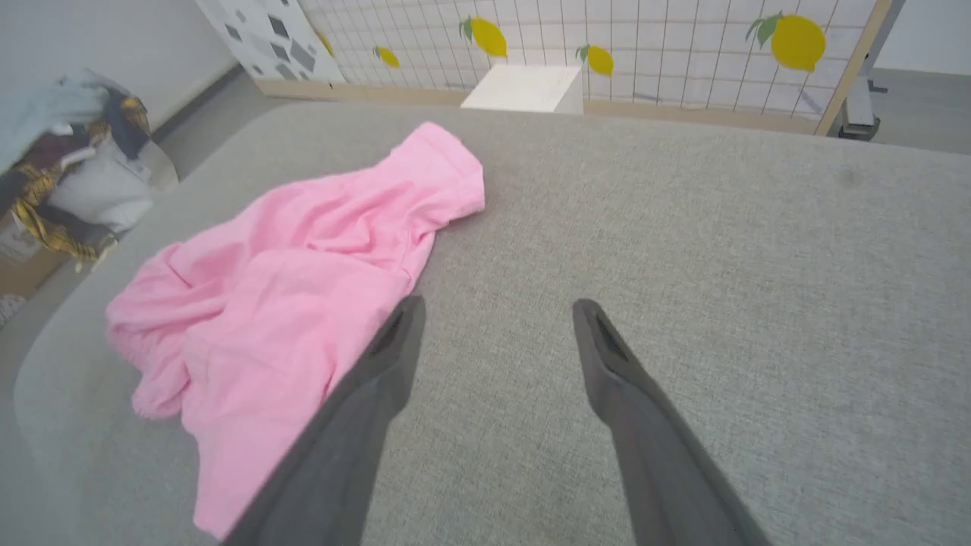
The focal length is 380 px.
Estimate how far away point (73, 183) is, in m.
1.05
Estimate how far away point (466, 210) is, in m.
0.28
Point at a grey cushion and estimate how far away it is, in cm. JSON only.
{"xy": [720, 250], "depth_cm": 22.7}
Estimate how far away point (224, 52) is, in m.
1.64
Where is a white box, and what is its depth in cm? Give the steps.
Location: (526, 87)
Opposite edges: (476, 87), (582, 89)
Apparent span = sqrt((582 - 476)^2 + (89 - 87)^2) = 106 px
True span: about 23.2 cm
Depth = focal length * true span / apparent span = 380 * 23.2 / 106 = 83.2 cm
